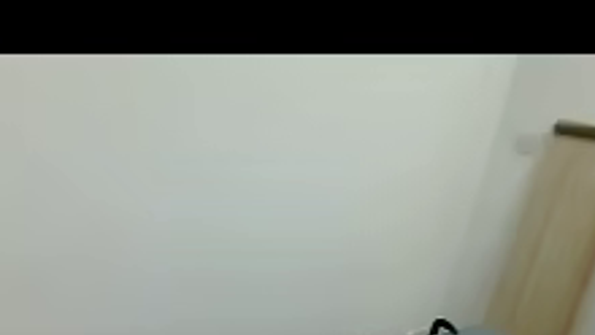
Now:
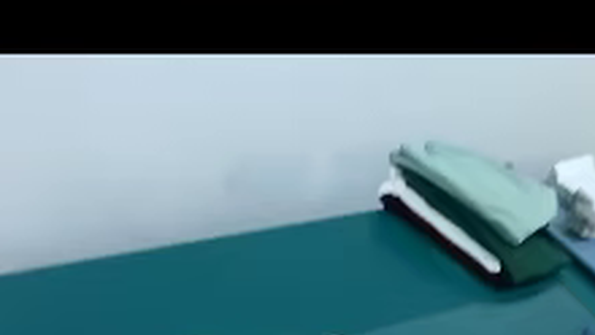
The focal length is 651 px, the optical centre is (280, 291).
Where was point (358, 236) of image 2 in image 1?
out of view
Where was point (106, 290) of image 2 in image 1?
out of view
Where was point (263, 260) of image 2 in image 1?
out of view
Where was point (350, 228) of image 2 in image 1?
out of view
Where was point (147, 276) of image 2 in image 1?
out of view
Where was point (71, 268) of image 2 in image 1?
out of view
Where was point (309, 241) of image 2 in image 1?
out of view
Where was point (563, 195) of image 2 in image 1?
out of view
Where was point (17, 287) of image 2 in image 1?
out of view
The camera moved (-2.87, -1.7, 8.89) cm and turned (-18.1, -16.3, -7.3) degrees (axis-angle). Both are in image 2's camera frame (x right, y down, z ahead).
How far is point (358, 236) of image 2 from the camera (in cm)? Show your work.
In image 1: out of view, so can't triangulate
Estimated depth ≈ 134.7 cm
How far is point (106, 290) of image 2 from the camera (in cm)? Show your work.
In image 1: out of view, so can't triangulate
Estimated depth ≈ 111.2 cm
